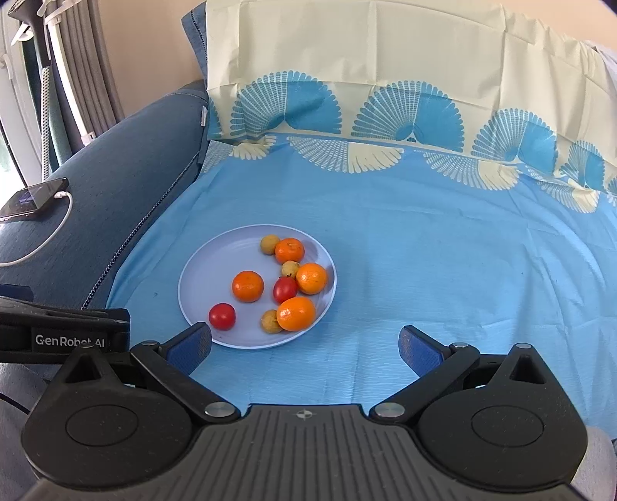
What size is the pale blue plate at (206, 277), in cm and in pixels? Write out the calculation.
True span ≈ 19.2 cm
Edges: (177, 286), (336, 286)
Apparent span = 336 - 177 = 159 px
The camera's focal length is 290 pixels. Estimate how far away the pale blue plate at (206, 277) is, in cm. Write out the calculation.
Distance from the camera = focal length · true span / apparent span = 290 · 19.2 / 159 = 35.0 cm
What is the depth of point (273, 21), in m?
0.47
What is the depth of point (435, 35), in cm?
43.9
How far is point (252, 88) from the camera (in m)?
0.56
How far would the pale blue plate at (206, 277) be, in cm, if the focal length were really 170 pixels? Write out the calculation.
Distance from the camera = focal length · true span / apparent span = 170 · 19.2 / 159 = 20.5 cm
